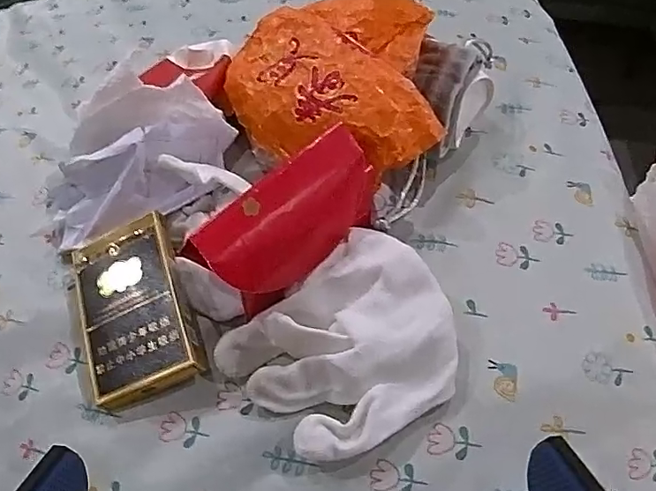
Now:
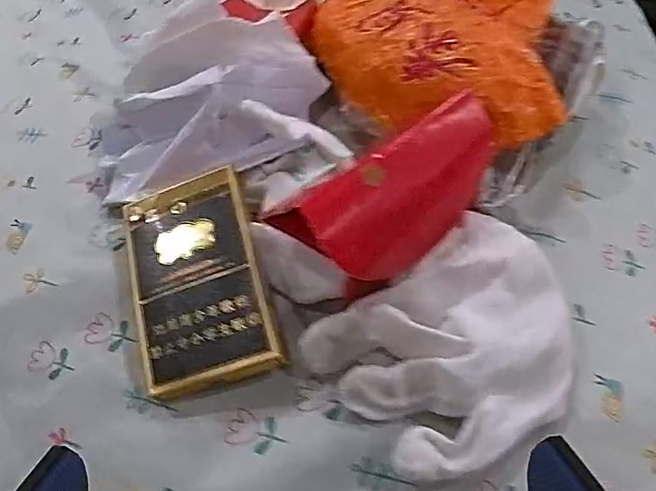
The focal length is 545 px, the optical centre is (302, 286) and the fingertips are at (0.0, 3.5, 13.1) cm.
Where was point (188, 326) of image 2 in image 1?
[124, 346]
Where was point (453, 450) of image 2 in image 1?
[346, 432]
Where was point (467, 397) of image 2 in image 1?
[355, 386]
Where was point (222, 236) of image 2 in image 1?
[149, 270]
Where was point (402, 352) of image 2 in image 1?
[297, 352]
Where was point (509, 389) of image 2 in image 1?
[394, 377]
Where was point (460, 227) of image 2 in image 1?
[345, 242]
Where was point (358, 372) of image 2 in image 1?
[261, 372]
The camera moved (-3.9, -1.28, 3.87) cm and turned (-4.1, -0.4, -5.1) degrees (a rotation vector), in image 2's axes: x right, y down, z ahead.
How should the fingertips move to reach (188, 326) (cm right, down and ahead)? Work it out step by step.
Same point in image 1: (124, 346)
Lens distortion: too large to triangulate
Depth by eye ≈ 21.0 cm
Right of the camera = (x − centre x) × depth / focal length = (188 − 302) × 21.0 / 545 = -4.4 cm
Down from the camera = (y − centre y) × depth / focal length = (326 − 286) × 21.0 / 545 = 1.5 cm
Offset = (right, down, depth) − fingertips = (-4.4, 1.5, 21.0) − (0.0, 3.5, 13.1) = (-4.4, -2.0, 7.9) cm
Between the fingers? no
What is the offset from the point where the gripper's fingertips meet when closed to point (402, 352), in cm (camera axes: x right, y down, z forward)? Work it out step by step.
Same point in image 1: (297, 352)
Lens distortion: small
Corrected for the turn = (297, 352) rotated by (4.1, 0.4, 5.1) degrees = (297, 312)
Shift in x = 297 − 402 = -105 px
Pixels from centre = 297 − 302 = -5 px
Depth = (focal length × move right − pixels from centre × move ahead) / shift = (545 × (-3.9) − (-5) × 3.87) / (-105) = (-2125.5 − (-19.35)) / (-105) = -2106.15 / (-105) = 20.1 cm
Right of the camera = (x − centre x) × depth / focal length = (402 − 302) × 20.1 / 545 = 3.7 cm
Down from the camera = (y − centre y) × depth / focal length = (352 − 286) × 20.1 / 545 = 2.4 cm
Offset = (right, down, depth) − fingertips = (3.7, 2.4, 20.1) − (0.0, 3.5, 13.1) = (3.7, -1.1, 7.0) cm
Between the fingers? no
